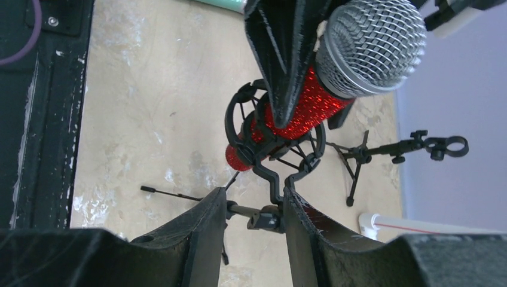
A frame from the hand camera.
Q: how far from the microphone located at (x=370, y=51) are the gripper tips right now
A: 94 mm
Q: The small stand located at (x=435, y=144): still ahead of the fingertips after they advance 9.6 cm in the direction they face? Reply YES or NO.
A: YES
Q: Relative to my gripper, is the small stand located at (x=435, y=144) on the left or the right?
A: right
